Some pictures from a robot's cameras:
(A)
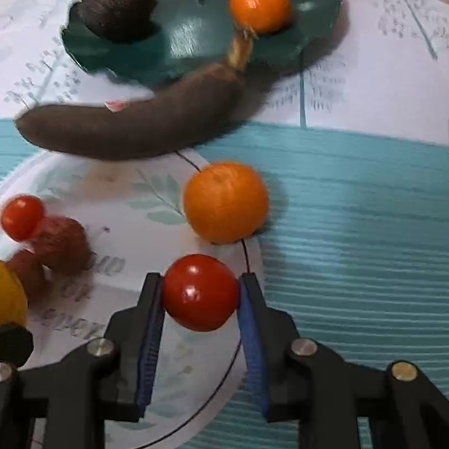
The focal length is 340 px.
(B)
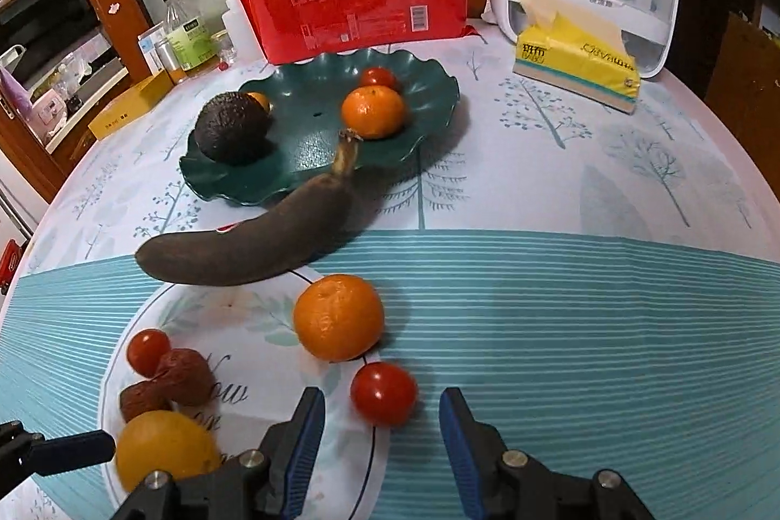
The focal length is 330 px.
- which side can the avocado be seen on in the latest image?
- Left
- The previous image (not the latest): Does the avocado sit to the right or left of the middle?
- Left
